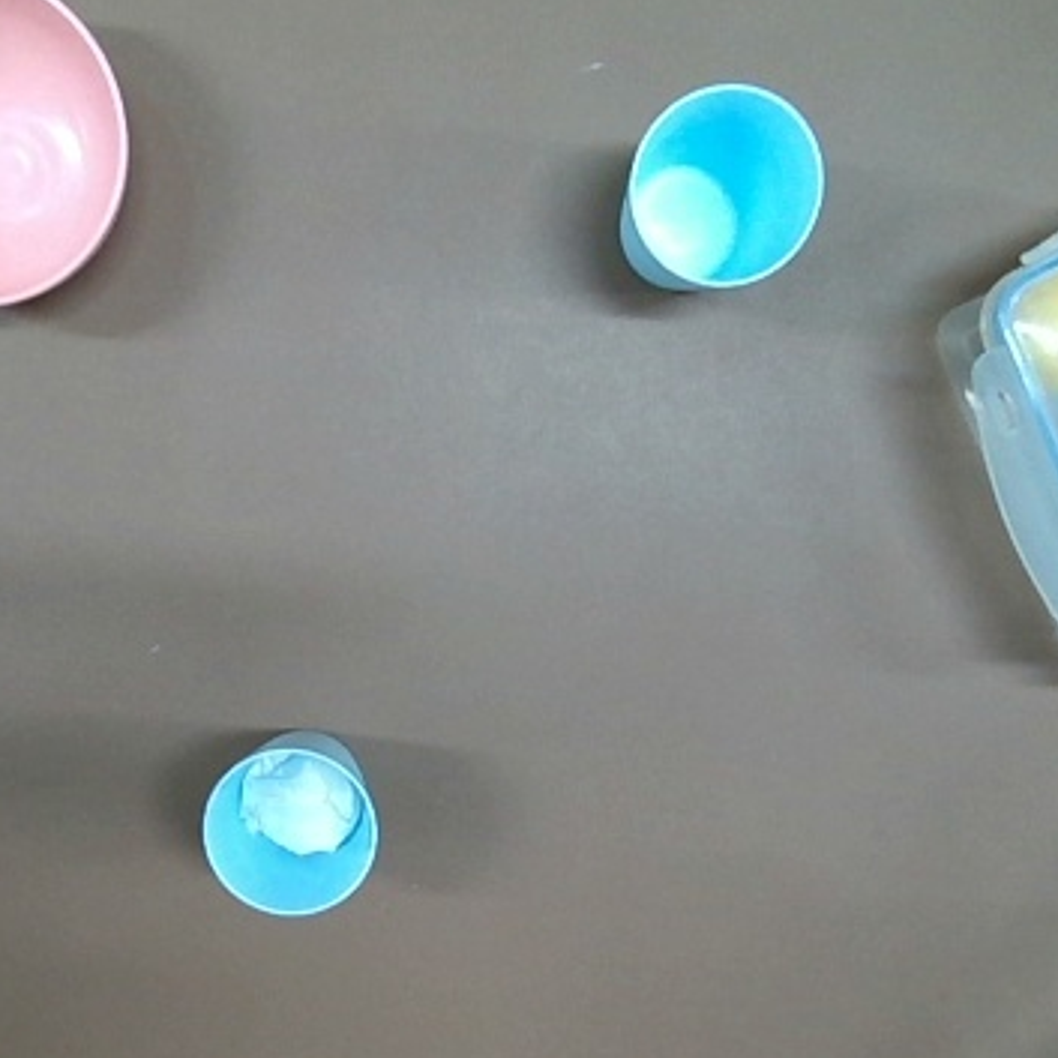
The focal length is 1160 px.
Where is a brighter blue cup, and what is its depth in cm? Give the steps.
Location: (729, 166)
Opposite edges: (722, 85), (722, 286)
Size in pixels = 286 - 85 = 201 px
Physical size ≈ 8.3 cm
Distance = focal length * physical size / size in pixels = 1160 * 8.3 / 201 = 47.9 cm
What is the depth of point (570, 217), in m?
0.534
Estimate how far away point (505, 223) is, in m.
0.535
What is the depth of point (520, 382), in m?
0.548
